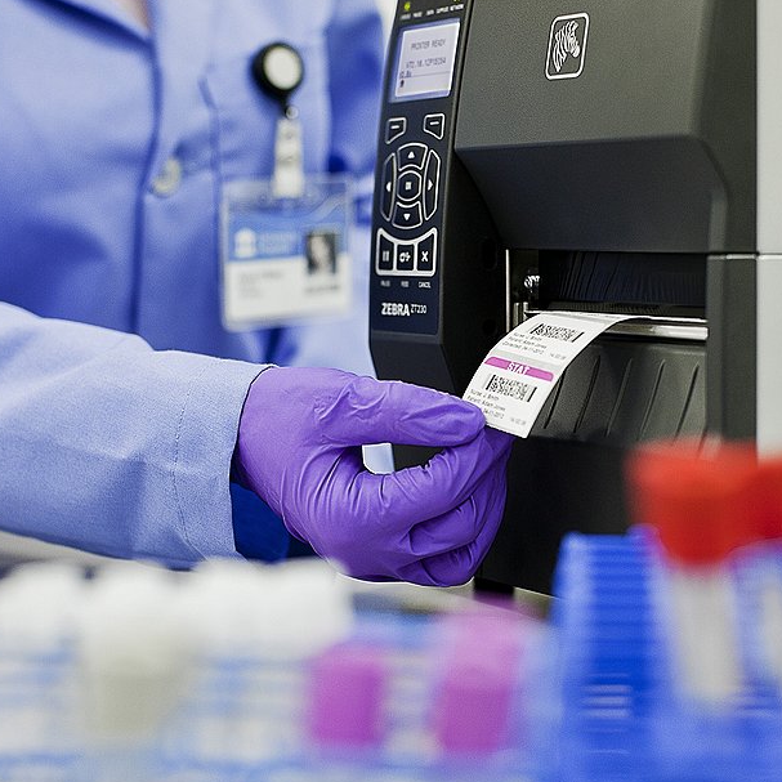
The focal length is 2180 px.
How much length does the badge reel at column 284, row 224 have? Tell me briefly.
0.166 metres end to end.
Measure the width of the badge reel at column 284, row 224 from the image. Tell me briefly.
0.077 metres wide.
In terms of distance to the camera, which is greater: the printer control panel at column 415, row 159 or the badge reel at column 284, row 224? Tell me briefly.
the badge reel
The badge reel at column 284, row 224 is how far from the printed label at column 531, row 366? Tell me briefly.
Roughly 0.446 metres in a straight line.
